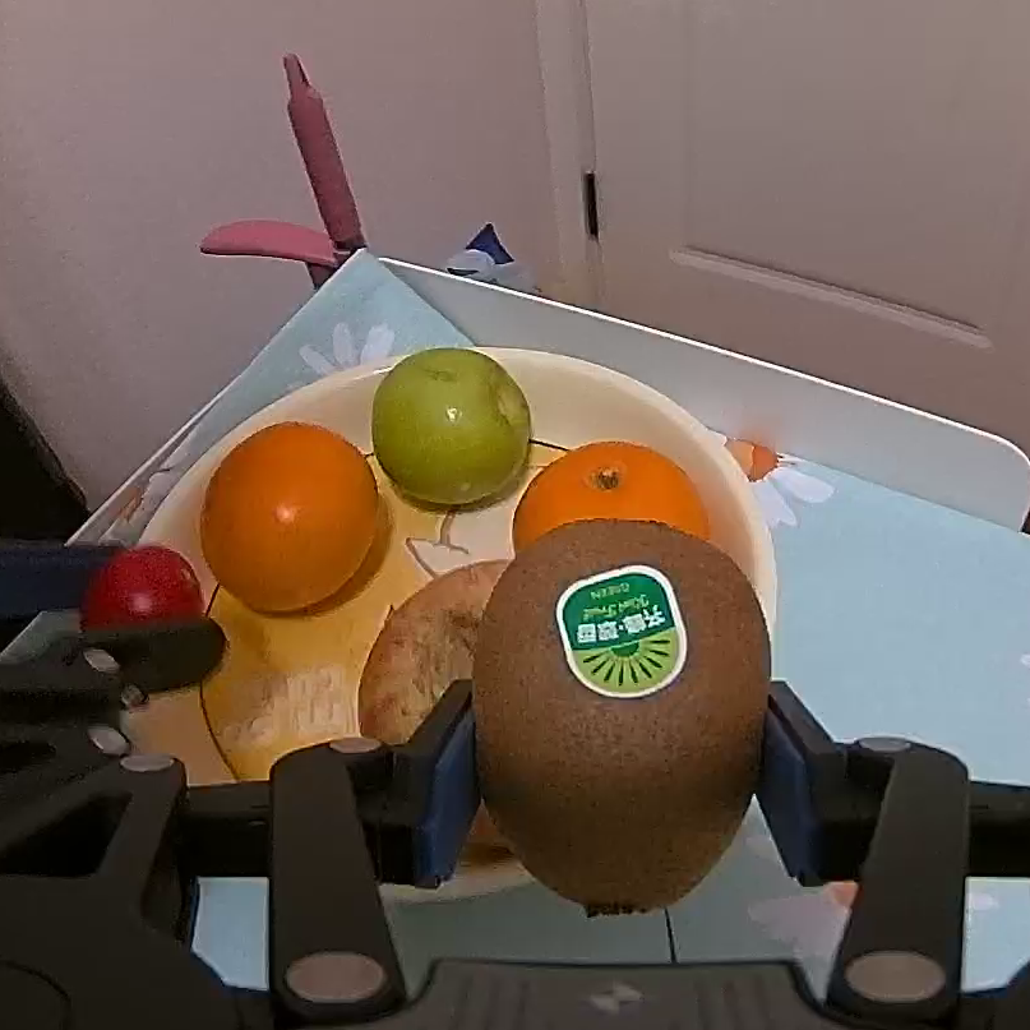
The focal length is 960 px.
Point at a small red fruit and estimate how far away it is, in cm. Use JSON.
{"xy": [141, 586], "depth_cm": 21.0}
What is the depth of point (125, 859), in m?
0.07
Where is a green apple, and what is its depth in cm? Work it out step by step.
Location: (446, 407)
Opposite edges: (373, 427), (530, 427)
Span in pixels = 530 − 373 = 157 px
Physical span ≈ 5.1 cm
Distance from the camera = focal length × physical span / span in pixels = 960 × 5.1 / 157 = 31.2 cm
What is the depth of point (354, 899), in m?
0.07
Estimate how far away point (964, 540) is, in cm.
31.2
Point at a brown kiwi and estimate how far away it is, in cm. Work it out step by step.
Location: (615, 730)
Opposite edges: (475, 716), (763, 716)
Span in pixels = 763 − 475 = 288 px
Physical span ≈ 3.9 cm
Distance from the camera = focal length × physical span / span in pixels = 960 × 3.9 / 288 = 13.0 cm
